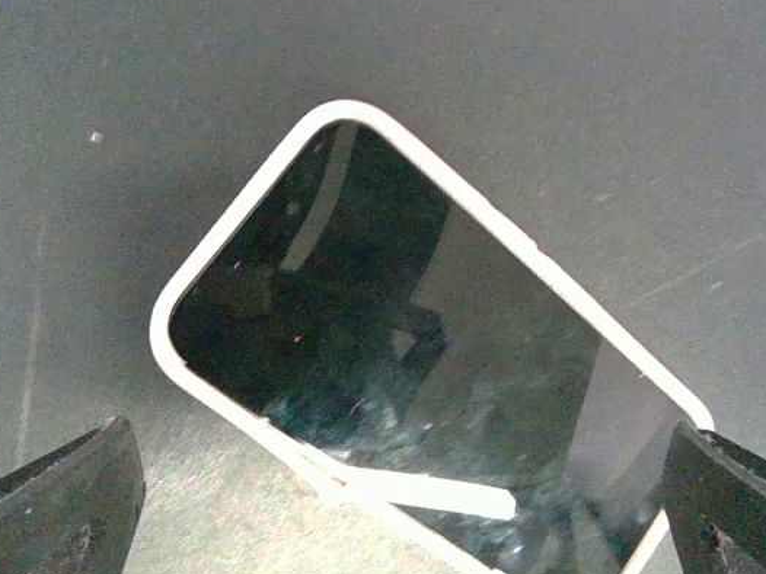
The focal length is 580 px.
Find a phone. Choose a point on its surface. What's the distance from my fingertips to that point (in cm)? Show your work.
Where the fingertips would meet: at (402, 458), depth ≈ 9.6 cm
Phone: at (363, 315), depth ≈ 14.0 cm
Forward = object depth - fingertip depth = 14.0 - 9.6 = 4.4 cm
Right of the fingertips ≈ -0.9 cm
Down from the fingertips ≈ -2.0 cm
Distance = √(forward² + right² + down²) = √(4.4² + (-0.9)² + (-2.0)²) = 4.9 cm
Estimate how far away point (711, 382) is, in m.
0.184
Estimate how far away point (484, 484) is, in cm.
15.3
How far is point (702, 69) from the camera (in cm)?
17.7
